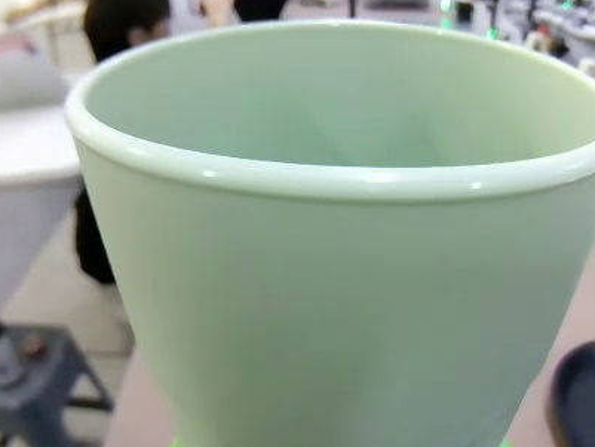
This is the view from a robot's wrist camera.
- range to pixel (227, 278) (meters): 0.056
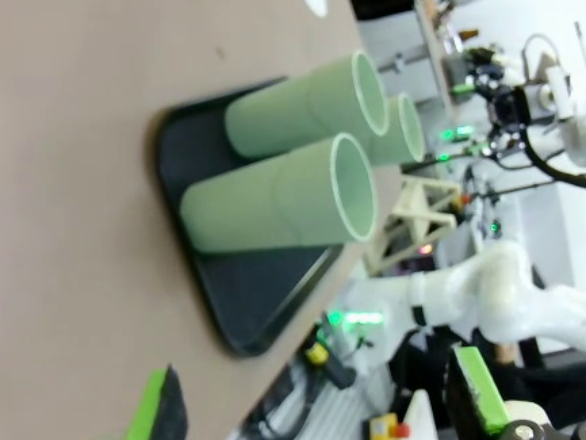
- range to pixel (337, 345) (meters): 0.985
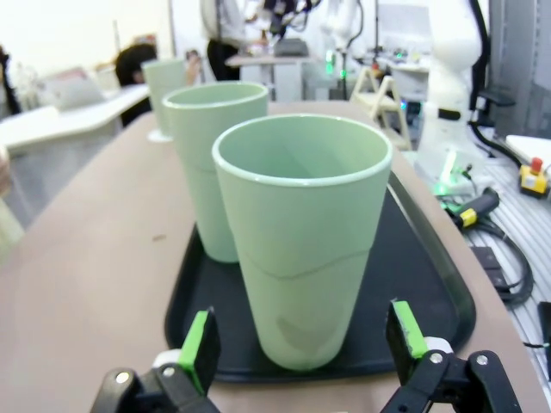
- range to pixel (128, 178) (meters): 0.484
